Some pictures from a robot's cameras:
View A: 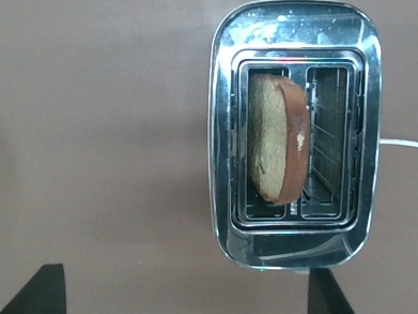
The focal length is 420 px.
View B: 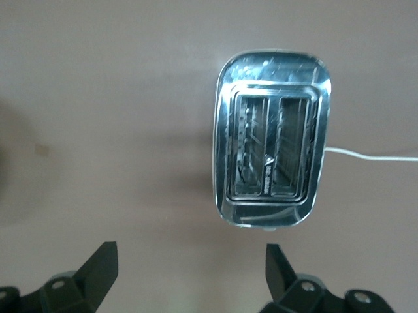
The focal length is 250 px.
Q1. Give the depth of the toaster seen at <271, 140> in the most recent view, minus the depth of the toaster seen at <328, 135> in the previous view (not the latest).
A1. -58 mm

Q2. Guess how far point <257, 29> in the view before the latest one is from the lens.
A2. 349 mm

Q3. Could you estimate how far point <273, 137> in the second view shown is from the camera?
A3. 348 mm

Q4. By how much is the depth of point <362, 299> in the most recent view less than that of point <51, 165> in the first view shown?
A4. 470 mm

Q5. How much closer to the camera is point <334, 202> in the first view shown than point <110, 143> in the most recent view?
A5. 129 mm

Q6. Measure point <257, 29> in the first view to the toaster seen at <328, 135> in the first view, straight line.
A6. 131 mm

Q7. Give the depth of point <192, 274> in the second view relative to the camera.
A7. 604 mm

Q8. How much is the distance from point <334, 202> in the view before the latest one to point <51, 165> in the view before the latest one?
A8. 374 mm

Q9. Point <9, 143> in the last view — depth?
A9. 530 mm

